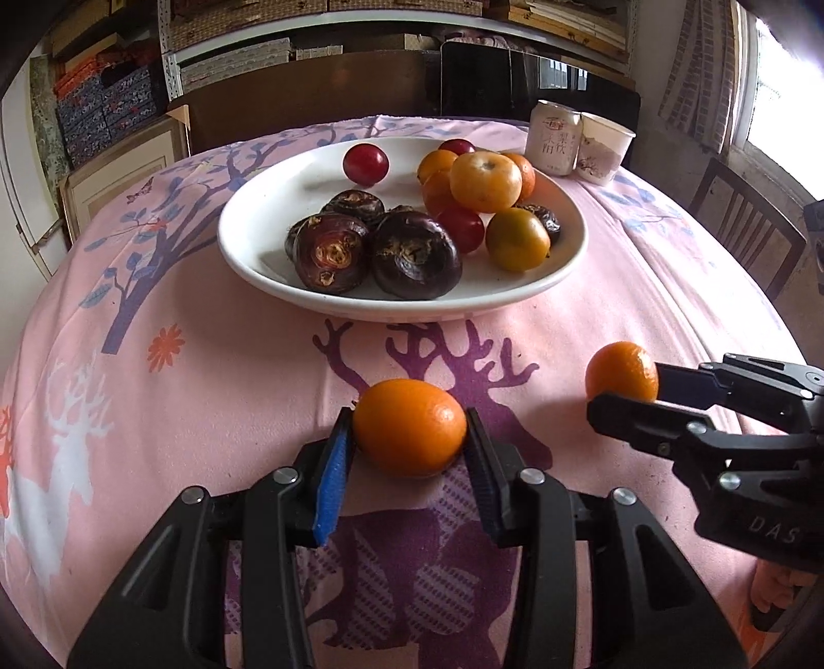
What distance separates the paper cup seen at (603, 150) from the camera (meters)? Approximately 0.274 meters.
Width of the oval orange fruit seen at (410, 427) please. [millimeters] Approximately 40 millimeters.
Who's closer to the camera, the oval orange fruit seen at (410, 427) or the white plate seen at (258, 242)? The oval orange fruit.
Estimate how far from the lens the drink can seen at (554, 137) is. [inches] Approximately 11.1 inches.
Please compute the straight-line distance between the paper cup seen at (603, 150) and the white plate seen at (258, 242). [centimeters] Approximately 38.0 centimeters.
